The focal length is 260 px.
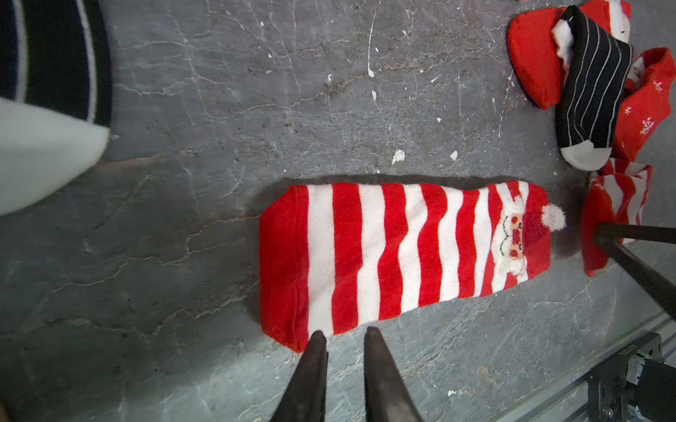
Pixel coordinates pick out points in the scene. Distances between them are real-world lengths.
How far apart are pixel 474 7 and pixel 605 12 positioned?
216 millimetres

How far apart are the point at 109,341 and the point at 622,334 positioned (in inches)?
20.01

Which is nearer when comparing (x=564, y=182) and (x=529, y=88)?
(x=529, y=88)

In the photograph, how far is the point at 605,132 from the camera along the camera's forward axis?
261mm

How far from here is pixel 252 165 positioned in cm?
12.9

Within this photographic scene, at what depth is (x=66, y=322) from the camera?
0.338 feet

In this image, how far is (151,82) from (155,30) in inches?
0.83

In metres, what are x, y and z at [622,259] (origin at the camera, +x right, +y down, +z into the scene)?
(0.228, 0.036, 0.206)

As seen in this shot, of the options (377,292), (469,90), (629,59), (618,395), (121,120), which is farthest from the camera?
(618,395)

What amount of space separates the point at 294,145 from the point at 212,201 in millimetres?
47

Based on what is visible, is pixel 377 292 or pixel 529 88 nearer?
pixel 377 292

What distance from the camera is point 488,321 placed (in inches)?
8.35

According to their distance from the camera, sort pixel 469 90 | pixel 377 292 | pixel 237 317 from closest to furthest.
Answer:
pixel 237 317 → pixel 377 292 → pixel 469 90

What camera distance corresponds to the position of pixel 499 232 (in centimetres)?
19.7

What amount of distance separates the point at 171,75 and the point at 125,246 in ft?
0.23

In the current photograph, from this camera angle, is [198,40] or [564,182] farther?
[564,182]

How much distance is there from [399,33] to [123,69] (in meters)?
0.15

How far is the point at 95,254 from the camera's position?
0.347 ft

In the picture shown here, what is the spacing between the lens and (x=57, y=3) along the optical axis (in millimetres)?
92

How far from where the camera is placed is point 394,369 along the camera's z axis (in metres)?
0.07

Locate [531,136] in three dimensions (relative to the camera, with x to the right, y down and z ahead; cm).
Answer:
(17.6, -6.4, 23.2)

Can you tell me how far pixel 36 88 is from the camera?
0.286 feet

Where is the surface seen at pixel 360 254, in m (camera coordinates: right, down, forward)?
(0.013, 0.022, 0.147)
